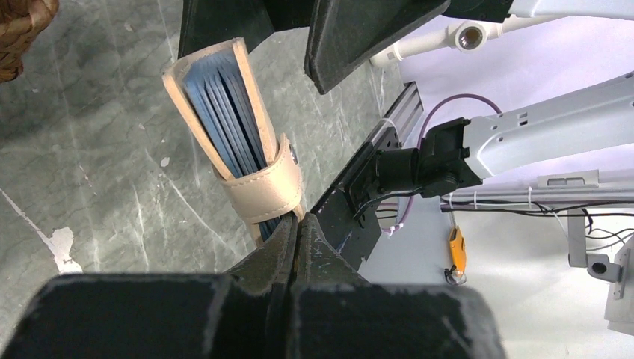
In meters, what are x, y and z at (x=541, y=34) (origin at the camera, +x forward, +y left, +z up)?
(0.542, -0.383, 0.249)

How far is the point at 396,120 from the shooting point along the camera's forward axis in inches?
23.27

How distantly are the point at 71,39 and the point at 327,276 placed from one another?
21.9 centimetres

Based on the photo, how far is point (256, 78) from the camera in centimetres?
31.5

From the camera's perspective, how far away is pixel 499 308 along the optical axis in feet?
3.599

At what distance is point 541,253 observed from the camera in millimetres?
946

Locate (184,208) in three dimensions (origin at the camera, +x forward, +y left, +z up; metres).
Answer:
(0.245, 0.100, -0.020)

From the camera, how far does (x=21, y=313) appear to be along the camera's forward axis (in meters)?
0.167

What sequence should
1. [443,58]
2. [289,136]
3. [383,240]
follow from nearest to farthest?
[289,136] → [383,240] → [443,58]

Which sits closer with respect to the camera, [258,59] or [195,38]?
[195,38]

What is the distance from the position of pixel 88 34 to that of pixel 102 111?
1.92 inches

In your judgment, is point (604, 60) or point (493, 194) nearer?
point (604, 60)

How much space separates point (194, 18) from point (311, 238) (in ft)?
0.404

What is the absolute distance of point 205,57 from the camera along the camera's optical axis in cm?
11.4

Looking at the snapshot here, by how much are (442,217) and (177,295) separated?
0.820 metres

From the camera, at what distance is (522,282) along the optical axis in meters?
1.012

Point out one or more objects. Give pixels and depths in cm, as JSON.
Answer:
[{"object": "card holder", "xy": [232, 142], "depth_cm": 12.1}]

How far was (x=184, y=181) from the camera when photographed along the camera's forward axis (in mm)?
246
